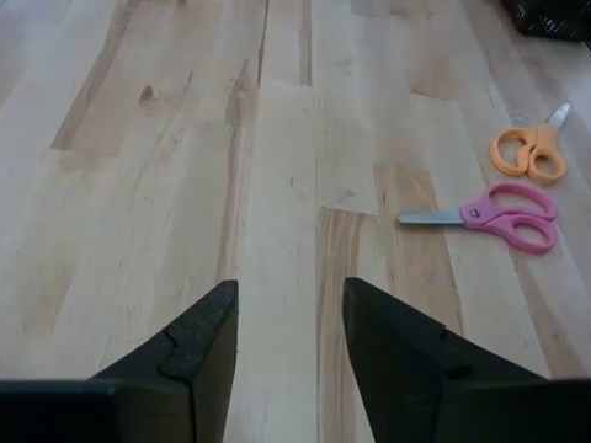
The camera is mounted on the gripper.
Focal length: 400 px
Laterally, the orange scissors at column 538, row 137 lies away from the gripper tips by 21.9 centimeters right.
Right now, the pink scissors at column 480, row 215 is 20.9 centimeters from the gripper tips.
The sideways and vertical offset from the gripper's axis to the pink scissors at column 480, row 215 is 13.9 centimeters right and 2.9 centimeters down.
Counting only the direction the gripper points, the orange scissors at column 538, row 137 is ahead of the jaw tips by 23.0 centimeters.
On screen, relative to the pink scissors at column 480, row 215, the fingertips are lower.
